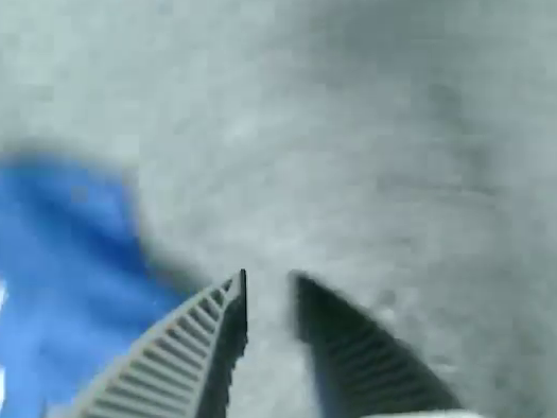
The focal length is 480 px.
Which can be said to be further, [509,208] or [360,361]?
[509,208]

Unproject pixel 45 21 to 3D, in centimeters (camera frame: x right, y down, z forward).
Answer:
(-9.3, -7.5, 19.2)

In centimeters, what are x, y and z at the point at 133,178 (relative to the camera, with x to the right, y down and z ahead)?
(-6.4, -1.3, 21.3)

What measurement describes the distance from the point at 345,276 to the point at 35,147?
0.149 meters

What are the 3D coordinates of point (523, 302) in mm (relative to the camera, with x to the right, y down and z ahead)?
(117, 45, 233)

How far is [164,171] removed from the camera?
0.212m

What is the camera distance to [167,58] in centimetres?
19.6

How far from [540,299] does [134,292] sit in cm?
19.2

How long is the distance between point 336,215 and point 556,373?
14.3 cm

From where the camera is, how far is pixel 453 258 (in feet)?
0.739

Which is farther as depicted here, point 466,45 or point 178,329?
point 466,45

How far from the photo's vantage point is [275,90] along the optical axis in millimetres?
201

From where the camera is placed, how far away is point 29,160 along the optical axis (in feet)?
0.704

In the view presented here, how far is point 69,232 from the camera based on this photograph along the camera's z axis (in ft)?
0.708

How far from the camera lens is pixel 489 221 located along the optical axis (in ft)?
0.720

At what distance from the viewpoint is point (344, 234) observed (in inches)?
8.68

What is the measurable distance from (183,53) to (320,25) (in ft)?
0.186

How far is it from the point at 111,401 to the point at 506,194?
0.622 feet

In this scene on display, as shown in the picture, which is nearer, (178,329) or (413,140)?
(178,329)

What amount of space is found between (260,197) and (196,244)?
0.121ft

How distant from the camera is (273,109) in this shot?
20.4 cm
